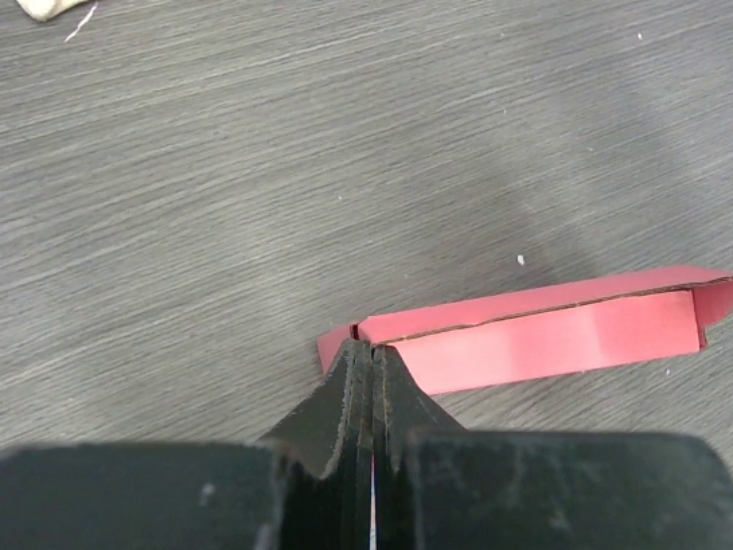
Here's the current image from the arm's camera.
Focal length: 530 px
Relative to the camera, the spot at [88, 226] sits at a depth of twenty-three centimetres.
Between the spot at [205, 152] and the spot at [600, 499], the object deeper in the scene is the spot at [205, 152].
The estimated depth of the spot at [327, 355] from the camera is twenty-two centimetres.
